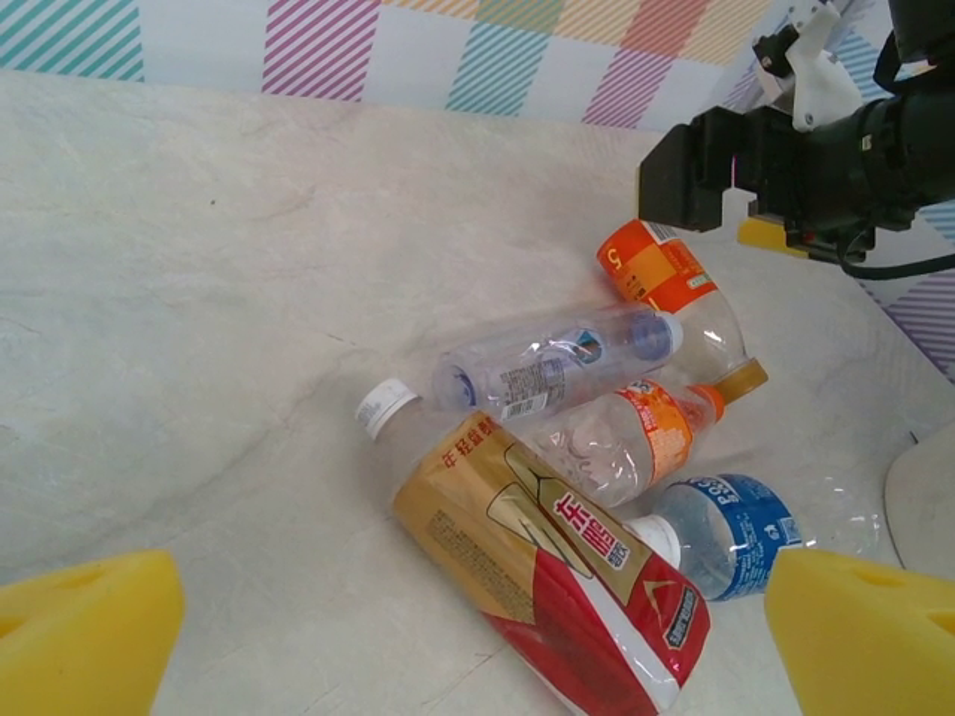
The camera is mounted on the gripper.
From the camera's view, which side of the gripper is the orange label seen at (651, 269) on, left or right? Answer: Right.
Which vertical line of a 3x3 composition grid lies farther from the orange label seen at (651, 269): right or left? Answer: Left.
